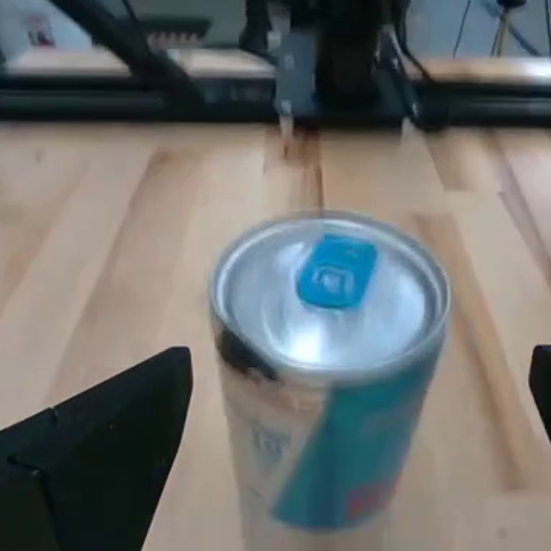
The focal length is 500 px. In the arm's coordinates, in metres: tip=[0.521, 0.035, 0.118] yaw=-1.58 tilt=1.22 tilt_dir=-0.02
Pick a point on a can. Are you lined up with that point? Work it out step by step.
Can: pixel (329, 293)
Where the gripper would land if it went straight down: (368, 362)
Gap right in the image ≈ -0.009 m
Gap up in the image ≈ 0.007 m
Image right, in the arm's axes = (cos(yaw), sin(yaw)) = (cos(-1.58), sin(-1.58)) = (-0.009, -1.000)
Image up, in the arm's axes = (-sin(yaw), cos(yaw)) = (1.000, -0.009)
Move = gap right × image right + gap up × image up = -0.009 × (-0.009, -1.000) + 0.007 × (1.000, -0.009) = (0.007, 0.009) m
Target = tip + move = (0.521, 0.035) + (0.007, 0.009) = (0.528, 0.044) m
Length of the move = √(0.007² + 0.009²) = 0.011 m
Lined up (within 0.02 m)? 0.011 < 0.02, so yes
